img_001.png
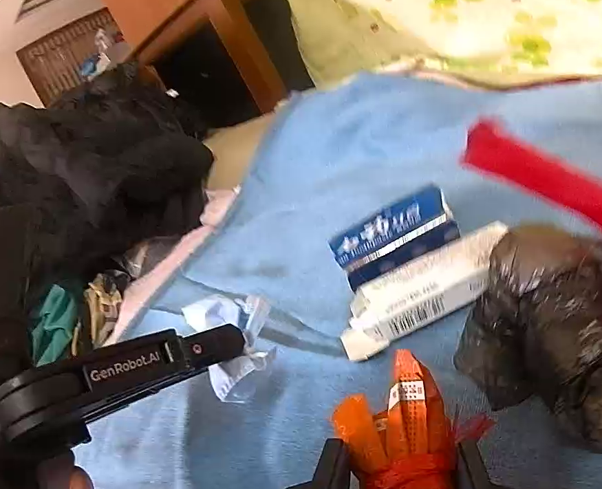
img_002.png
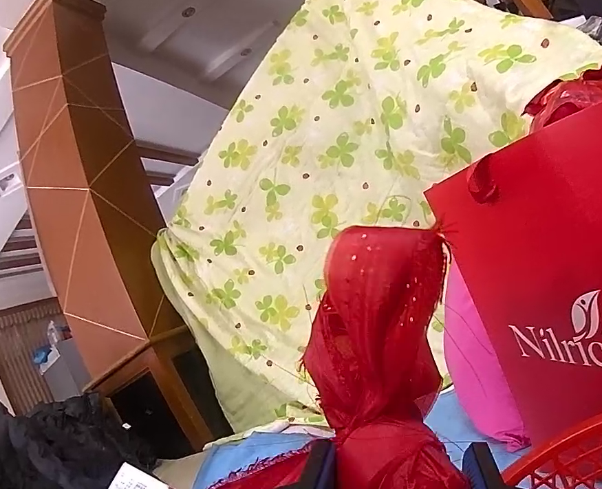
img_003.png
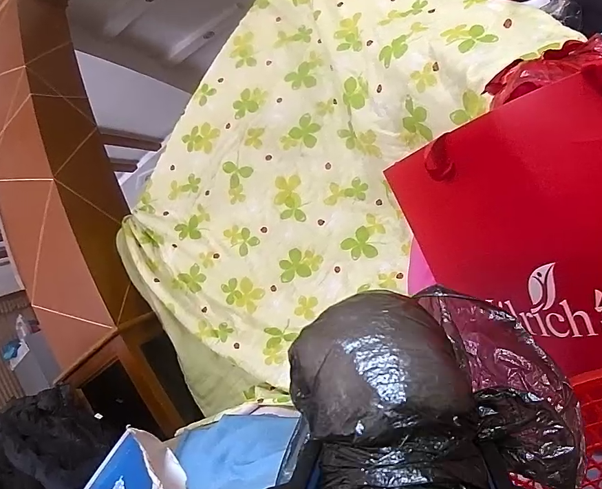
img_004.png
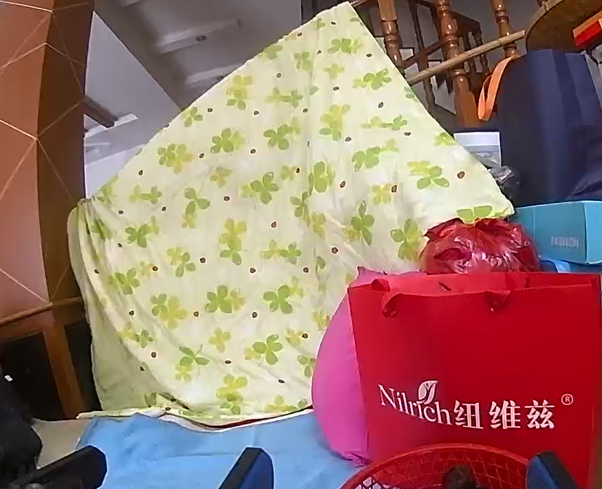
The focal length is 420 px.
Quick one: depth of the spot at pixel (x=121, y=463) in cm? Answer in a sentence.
The distance between the lens and the spot at pixel (x=121, y=463) is 86.3 centimeters.
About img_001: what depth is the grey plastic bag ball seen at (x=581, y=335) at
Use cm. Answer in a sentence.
Looking through the camera, the grey plastic bag ball seen at (x=581, y=335) is about 12.0 centimeters away.
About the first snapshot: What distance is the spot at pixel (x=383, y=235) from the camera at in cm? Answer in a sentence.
From where the picture was taken, the spot at pixel (x=383, y=235) is about 27.3 centimeters away.
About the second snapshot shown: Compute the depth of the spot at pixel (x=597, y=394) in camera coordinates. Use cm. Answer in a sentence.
From the lens, the spot at pixel (x=597, y=394) is about 23.9 centimeters away.
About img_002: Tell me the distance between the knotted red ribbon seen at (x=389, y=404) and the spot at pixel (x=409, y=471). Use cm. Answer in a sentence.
The straight-line distance between the knotted red ribbon seen at (x=389, y=404) and the spot at pixel (x=409, y=471) is 2.0 centimeters.
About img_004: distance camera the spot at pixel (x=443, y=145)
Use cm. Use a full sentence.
The camera's distance to the spot at pixel (x=443, y=145) comes out to 102.7 centimeters.
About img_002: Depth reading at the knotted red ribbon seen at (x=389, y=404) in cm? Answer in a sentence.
In camera coordinates, the knotted red ribbon seen at (x=389, y=404) has a depth of 10.5 centimeters.
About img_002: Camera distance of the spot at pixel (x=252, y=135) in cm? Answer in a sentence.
The estimated depth of the spot at pixel (x=252, y=135) from the camera is 136.8 centimeters.
